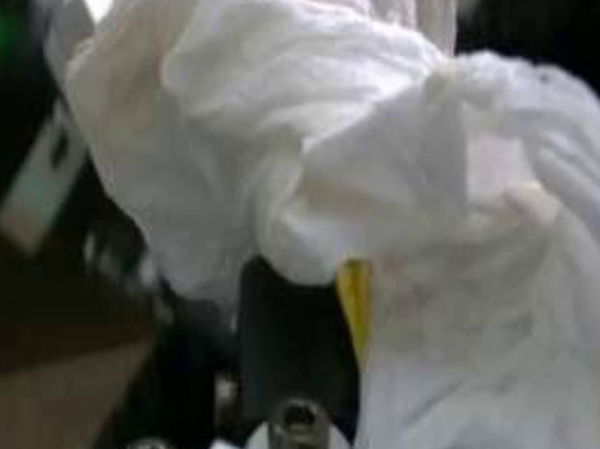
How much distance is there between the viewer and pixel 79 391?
84.6cm

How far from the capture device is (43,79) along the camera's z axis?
7.63 inches

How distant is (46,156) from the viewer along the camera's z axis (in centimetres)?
19.8

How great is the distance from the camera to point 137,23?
0.109 m

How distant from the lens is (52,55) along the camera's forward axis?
0.637 feet

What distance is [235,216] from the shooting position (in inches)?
4.37

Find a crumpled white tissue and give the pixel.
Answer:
(477, 207)

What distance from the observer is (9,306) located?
946 millimetres
